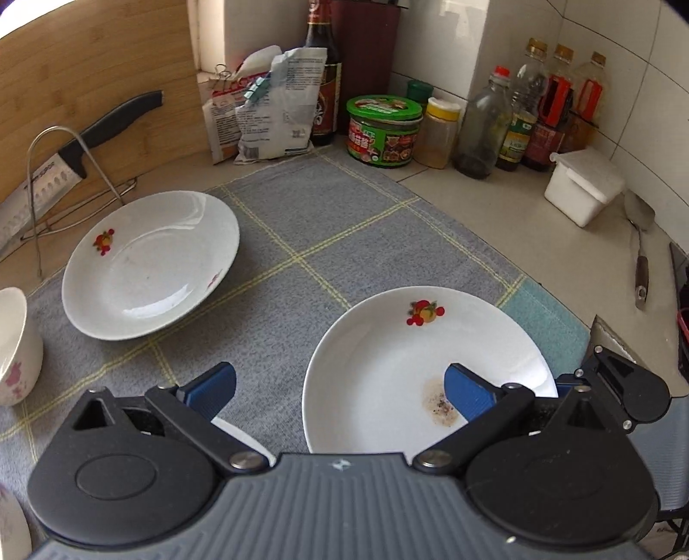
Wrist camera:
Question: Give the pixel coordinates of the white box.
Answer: (581, 189)

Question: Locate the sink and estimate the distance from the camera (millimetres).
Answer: no sink in this image

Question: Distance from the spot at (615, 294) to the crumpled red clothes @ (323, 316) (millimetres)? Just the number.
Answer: not in this picture

